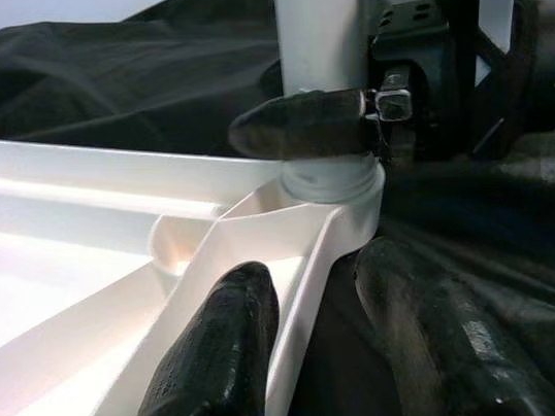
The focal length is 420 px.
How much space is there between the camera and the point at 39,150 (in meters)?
0.263

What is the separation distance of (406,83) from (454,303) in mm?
95

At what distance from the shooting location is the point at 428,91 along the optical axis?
14.6 cm

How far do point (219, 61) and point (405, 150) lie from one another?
27.9cm

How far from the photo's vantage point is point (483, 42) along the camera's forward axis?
0.458 ft

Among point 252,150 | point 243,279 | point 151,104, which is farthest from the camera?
point 151,104

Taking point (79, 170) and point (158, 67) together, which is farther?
point (158, 67)

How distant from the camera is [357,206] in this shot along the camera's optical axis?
191mm

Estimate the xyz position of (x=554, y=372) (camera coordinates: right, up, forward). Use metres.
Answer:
(0.106, -0.063, 0.156)

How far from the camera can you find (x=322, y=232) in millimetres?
178

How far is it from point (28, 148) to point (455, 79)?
251 mm

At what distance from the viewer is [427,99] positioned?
147 mm

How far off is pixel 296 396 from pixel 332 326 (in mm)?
35

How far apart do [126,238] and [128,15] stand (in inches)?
17.69

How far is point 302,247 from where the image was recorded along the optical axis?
19.4 cm

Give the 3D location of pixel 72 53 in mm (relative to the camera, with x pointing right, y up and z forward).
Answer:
(-216, 164, 445)

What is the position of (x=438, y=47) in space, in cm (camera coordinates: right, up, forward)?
(5.3, 5.3, 13.9)

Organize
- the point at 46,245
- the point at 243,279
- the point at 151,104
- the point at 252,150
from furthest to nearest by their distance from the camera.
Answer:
1. the point at 151,104
2. the point at 46,245
3. the point at 252,150
4. the point at 243,279

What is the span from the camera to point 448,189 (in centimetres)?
23.4

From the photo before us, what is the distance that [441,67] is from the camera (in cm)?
14.1

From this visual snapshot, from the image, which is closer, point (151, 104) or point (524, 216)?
point (524, 216)

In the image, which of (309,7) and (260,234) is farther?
(260,234)

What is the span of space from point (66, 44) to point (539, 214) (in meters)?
0.478
